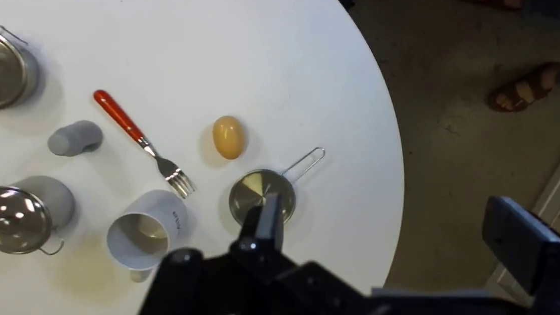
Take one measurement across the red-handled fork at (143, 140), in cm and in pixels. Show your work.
Real size ≈ 19.1 cm
Edges: (98, 89), (190, 193)
Apparent size = √((190 - 98)² + (193 - 89)²) = 139 px
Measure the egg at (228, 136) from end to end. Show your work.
Real size ≈ 6.0 cm
Edges: (225, 116), (233, 158)
Apparent size = √((233 - 225)² + (158 - 116)²) = 43 px
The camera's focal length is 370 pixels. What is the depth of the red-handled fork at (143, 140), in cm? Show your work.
Distance = focal length × real size / apparent size = 370 × 19.1 / 139 = 50.8 cm
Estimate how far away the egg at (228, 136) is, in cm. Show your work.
Distance = focal length × real size / apparent size = 370 × 6.0 / 43 = 51.6 cm
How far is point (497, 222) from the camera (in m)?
0.151
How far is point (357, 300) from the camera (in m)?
0.087
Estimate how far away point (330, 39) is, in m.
0.529
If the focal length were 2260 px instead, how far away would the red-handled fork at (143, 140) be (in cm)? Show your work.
Distance = focal length × real size / apparent size = 2260 × 19.1 / 139 = 310.5 cm
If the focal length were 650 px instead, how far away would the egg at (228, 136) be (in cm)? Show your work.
Distance = focal length × real size / apparent size = 650 × 6.0 / 43 = 90.7 cm
